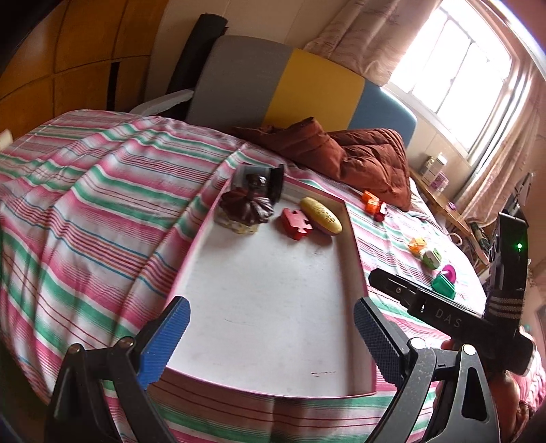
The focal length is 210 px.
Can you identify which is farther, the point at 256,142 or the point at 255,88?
the point at 255,88

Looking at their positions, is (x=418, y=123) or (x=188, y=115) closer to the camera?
(x=188, y=115)

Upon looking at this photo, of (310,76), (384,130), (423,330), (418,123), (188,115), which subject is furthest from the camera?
(418,123)

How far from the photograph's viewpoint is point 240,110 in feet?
2.747

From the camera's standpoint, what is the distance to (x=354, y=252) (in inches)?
10.45

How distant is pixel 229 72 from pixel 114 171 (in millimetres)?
817

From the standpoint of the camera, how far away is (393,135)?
2.019 ft

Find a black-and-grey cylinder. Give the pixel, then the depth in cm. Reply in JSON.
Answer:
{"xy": [276, 184], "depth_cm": 28.3}

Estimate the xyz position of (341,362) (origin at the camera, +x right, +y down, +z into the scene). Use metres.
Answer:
(0.071, 0.125, 0.176)

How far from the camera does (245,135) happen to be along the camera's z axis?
18.06 inches

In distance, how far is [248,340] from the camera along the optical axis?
167 mm

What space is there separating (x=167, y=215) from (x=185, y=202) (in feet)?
0.113

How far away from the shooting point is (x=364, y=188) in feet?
1.553

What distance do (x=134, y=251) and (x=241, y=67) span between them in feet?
3.142

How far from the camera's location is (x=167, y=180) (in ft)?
0.916

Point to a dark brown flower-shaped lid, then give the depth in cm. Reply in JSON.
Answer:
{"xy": [246, 206], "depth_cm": 23.1}

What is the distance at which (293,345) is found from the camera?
0.177m

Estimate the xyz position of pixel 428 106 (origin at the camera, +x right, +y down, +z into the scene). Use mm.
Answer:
(1101, -924, 929)

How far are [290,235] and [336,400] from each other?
207 mm
